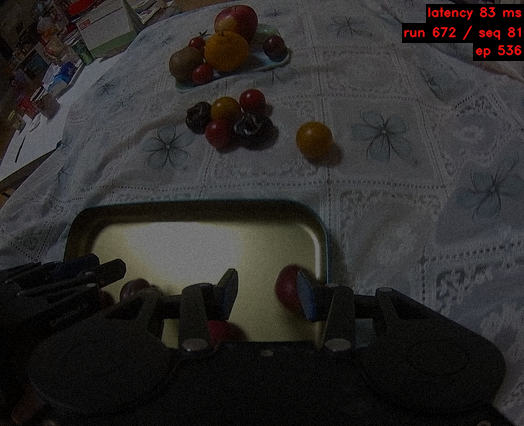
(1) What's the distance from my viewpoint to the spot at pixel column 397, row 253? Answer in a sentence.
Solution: The estimated depth of the spot at pixel column 397, row 253 from the camera is 20.5 cm.
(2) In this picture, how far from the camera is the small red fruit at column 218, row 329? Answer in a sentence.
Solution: In camera coordinates, the small red fruit at column 218, row 329 has a depth of 18.1 cm.
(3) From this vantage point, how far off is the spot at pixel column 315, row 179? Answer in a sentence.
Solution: The spot at pixel column 315, row 179 sits 24.3 cm from the camera.
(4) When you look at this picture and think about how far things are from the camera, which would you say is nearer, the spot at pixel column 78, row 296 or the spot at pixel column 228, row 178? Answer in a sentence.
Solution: In the comparison between the spot at pixel column 78, row 296 and the spot at pixel column 228, row 178, the closer to the camera is the spot at pixel column 78, row 296.
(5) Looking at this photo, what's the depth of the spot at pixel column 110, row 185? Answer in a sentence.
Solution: The spot at pixel column 110, row 185 is at a depth of 27.3 cm.
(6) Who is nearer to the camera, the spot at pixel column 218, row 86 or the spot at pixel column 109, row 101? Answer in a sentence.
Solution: In the depth comparison of the spot at pixel column 218, row 86 and the spot at pixel column 109, row 101, the closer one is the spot at pixel column 218, row 86.
